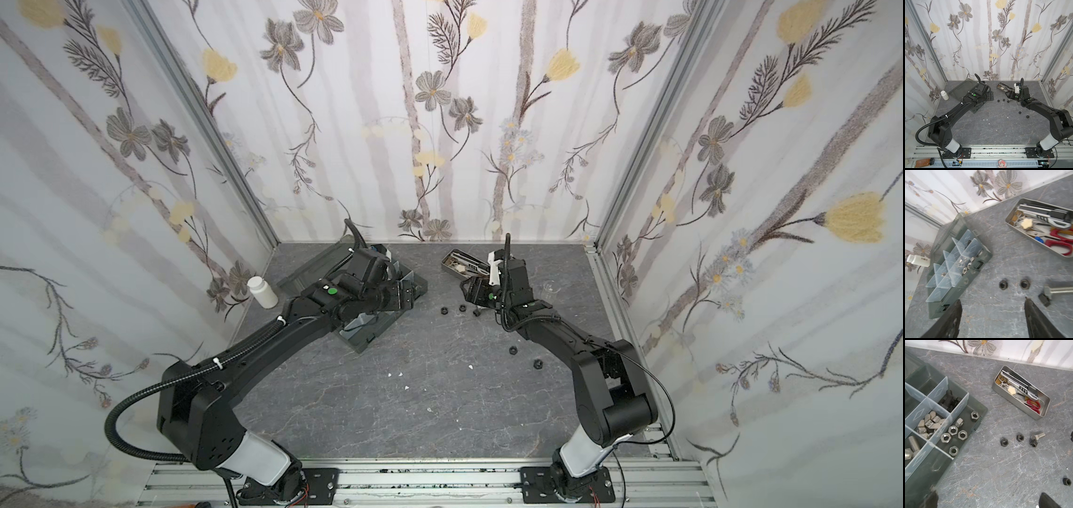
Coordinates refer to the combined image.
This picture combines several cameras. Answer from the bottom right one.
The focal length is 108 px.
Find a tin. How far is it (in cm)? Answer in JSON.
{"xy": [1046, 405], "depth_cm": 38.3}
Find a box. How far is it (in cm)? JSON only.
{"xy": [930, 474], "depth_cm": 25.8}
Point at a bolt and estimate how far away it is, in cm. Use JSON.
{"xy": [1038, 435], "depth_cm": 34.7}
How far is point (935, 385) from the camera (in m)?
0.311
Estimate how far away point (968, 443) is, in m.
0.300
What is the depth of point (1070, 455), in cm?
38.2
